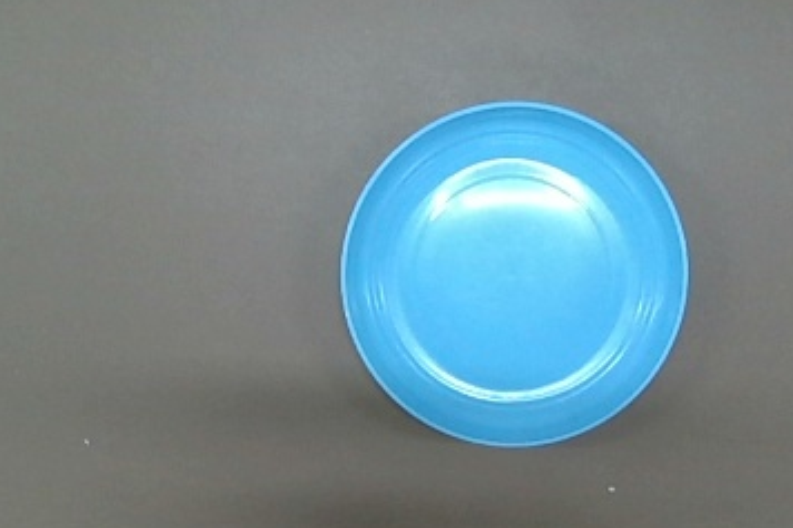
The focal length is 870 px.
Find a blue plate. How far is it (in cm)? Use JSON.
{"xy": [511, 275], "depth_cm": 51.2}
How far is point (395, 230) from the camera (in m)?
0.505
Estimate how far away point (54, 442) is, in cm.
53.6
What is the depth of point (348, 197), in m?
0.516
